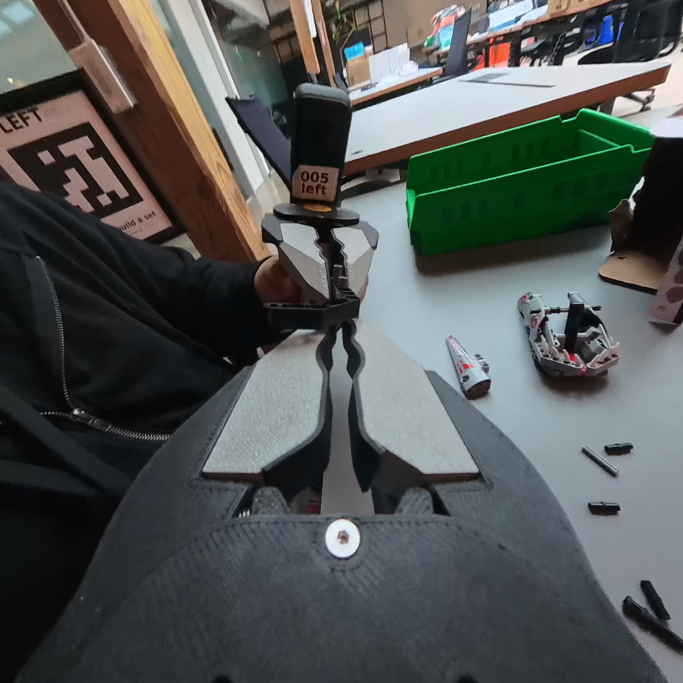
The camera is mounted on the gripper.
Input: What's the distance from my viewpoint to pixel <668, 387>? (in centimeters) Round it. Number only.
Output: 24
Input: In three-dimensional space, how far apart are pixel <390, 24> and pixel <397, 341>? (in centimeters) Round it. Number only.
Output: 701
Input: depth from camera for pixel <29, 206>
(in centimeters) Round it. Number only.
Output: 28
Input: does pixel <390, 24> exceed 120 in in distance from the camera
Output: Yes
